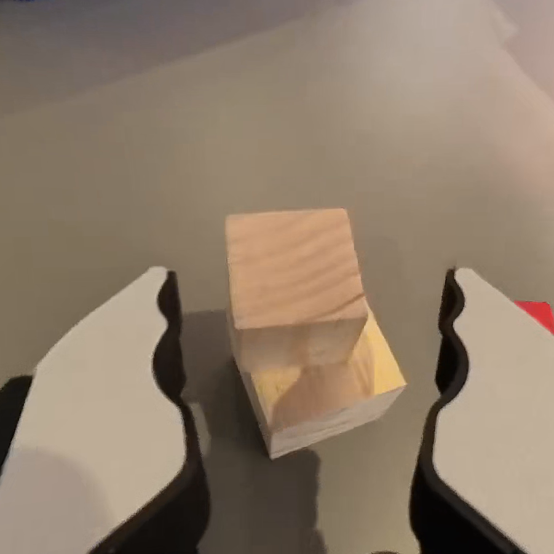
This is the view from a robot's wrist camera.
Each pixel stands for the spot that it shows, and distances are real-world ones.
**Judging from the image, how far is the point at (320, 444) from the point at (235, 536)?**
4.9 cm

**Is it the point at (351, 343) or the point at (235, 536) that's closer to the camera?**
the point at (351, 343)

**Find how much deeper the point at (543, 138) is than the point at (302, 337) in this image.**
15.1 cm

